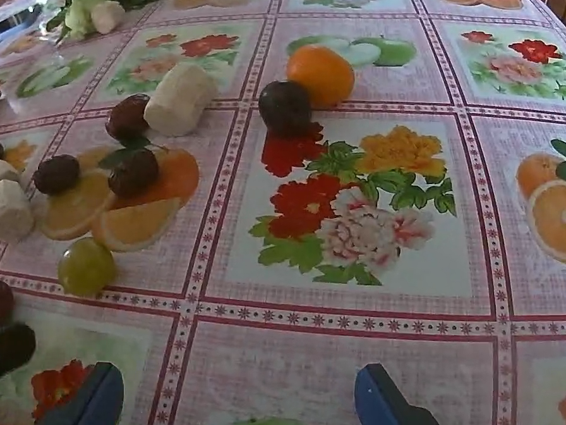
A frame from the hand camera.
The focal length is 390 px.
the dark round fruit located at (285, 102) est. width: 1.0 inches
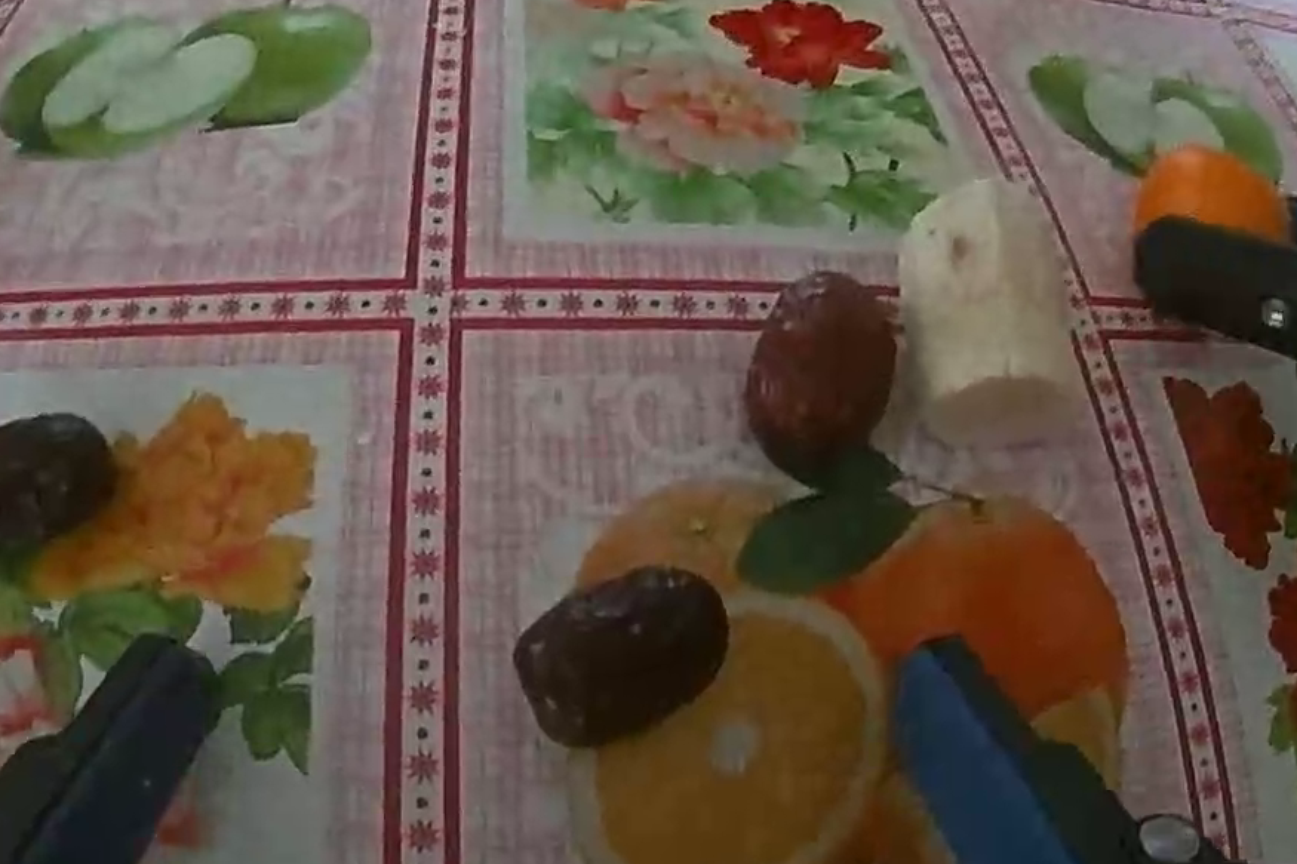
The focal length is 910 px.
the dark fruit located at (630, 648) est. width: 1.0 inches
